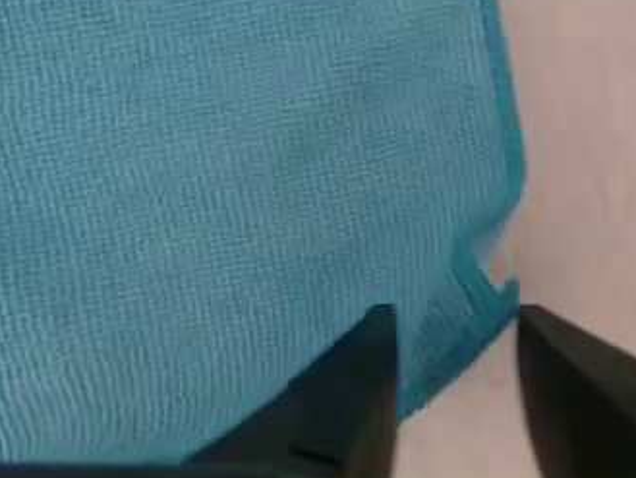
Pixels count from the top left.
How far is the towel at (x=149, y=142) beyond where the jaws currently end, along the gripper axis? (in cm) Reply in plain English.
Around 3.2 cm to go.
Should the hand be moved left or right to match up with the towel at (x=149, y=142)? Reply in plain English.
Left, no doubt.
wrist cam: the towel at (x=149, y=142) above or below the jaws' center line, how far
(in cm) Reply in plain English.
Jog 2.9 cm up.
